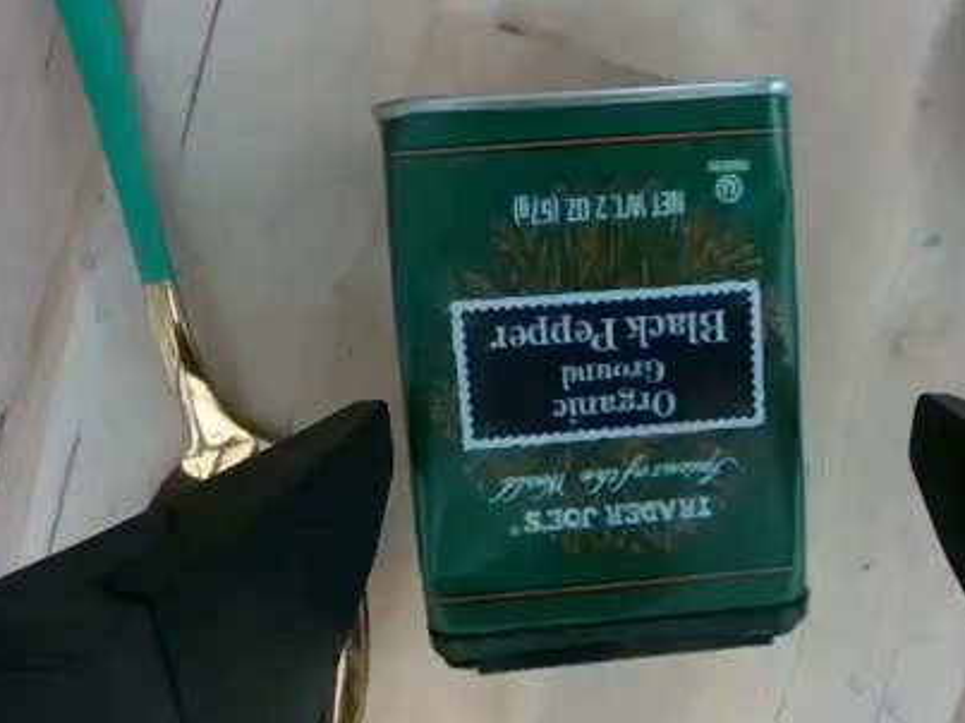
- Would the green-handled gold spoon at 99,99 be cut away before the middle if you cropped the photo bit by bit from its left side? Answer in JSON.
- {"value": "yes"}
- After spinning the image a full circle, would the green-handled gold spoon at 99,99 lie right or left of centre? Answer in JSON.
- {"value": "left"}
